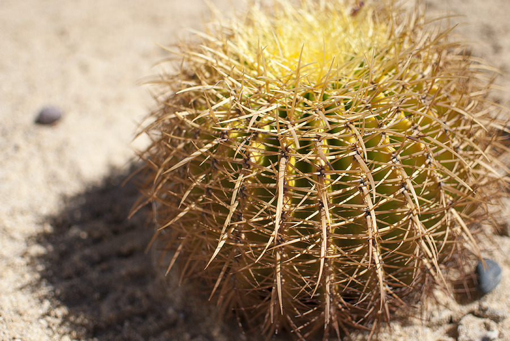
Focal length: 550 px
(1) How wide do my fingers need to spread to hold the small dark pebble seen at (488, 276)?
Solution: 0.015 meters
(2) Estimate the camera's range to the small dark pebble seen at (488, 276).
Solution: 0.344 meters
